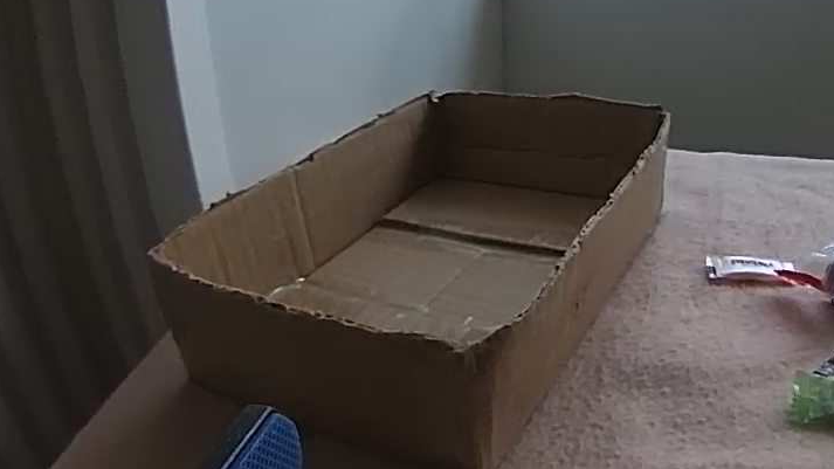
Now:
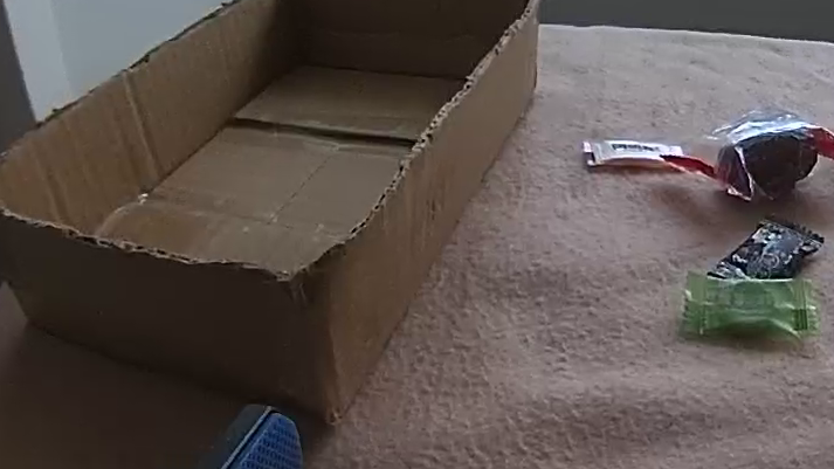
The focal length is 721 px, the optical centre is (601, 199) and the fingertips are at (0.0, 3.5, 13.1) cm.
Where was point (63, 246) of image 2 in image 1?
[249, 310]
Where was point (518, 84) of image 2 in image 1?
[649, 203]
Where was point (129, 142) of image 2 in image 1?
[290, 231]
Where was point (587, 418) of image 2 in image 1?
out of view
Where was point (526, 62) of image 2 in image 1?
[656, 184]
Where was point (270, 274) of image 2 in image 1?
[448, 346]
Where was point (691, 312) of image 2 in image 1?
[797, 403]
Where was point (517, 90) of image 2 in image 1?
[647, 209]
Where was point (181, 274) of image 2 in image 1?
[363, 341]
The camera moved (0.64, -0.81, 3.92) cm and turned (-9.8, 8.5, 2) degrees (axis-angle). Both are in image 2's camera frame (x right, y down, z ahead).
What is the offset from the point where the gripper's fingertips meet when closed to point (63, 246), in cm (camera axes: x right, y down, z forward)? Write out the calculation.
In image 1: (249, 310)
Lens distortion: too large to triangulate
Estimated depth ≈ 17.3 cm
Right of the camera ≈ -16.2 cm
Down from the camera ≈ 1.4 cm
Offset = (right, down, depth) − fingertips = (-16.2, 1.4, 17.3) − (0.0, 3.5, 13.1) = (-16.2, -2.1, 4.2) cm
Is that point where the fingertips would close? no
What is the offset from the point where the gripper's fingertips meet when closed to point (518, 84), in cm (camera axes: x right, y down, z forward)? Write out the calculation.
In image 1: (649, 203)
Lens distortion: too large to triangulate
Estimated depth ≈ 34.1 cm
Right of the camera = (x − centre x) × depth ÷ focal length = (518 − 601) × 34.1 ÷ 721 = -3.9 cm
Down from the camera = (y − centre y) × depth ÷ focal length = (84 − 199) × 34.1 ÷ 721 = -5.4 cm
Offset = (right, down, depth) − fingertips = (-3.9, -5.4, 34.1) − (0.0, 3.5, 13.1) = (-3.9, -8.9, 21.0) cm
Is that point where the fingertips would close? no
